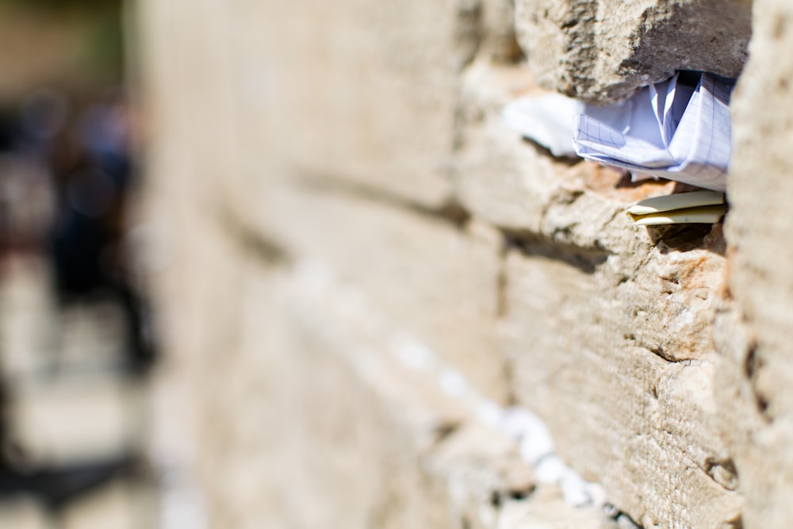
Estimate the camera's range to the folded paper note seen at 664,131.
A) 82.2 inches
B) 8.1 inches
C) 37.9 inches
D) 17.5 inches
D
